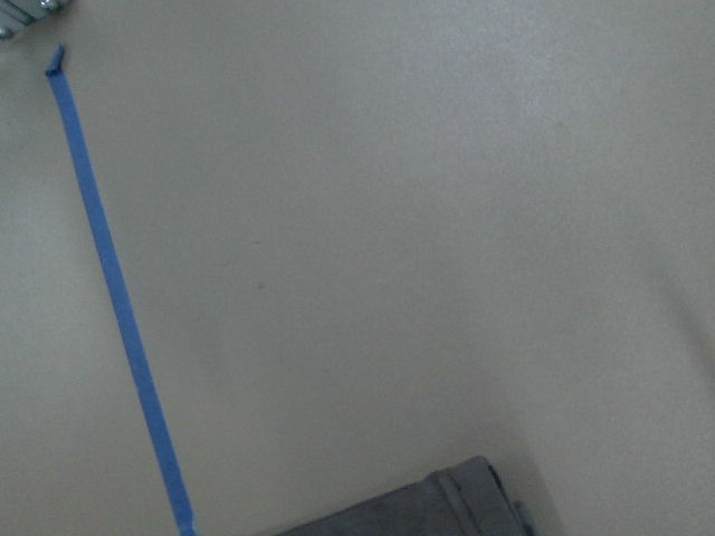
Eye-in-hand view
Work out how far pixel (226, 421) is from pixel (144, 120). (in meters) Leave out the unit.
0.159
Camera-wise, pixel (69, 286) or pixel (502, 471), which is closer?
pixel (502, 471)
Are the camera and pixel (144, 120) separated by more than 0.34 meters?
No.
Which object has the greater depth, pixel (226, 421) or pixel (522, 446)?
pixel (226, 421)
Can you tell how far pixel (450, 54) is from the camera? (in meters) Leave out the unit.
0.236
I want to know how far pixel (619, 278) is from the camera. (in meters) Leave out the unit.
0.209
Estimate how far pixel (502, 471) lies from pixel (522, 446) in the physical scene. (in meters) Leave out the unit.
0.013
